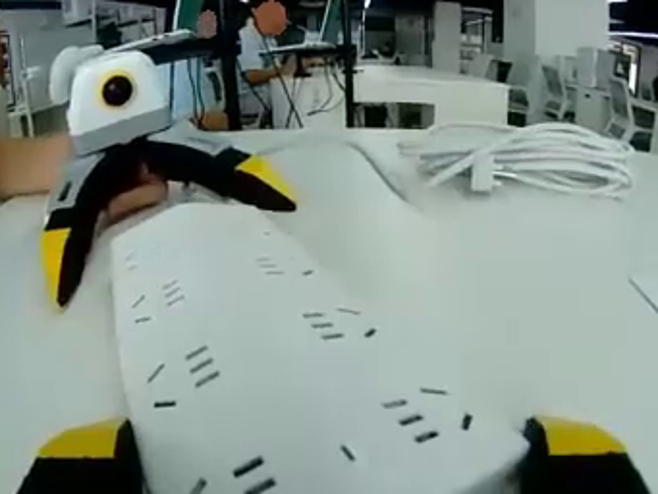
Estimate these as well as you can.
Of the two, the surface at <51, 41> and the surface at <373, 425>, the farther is the surface at <51, 41>.
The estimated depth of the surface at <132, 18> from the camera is 497 centimeters.
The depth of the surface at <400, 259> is 24 centimeters.
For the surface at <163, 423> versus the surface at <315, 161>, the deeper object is the surface at <315, 161>.
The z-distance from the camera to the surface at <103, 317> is 19 centimeters.
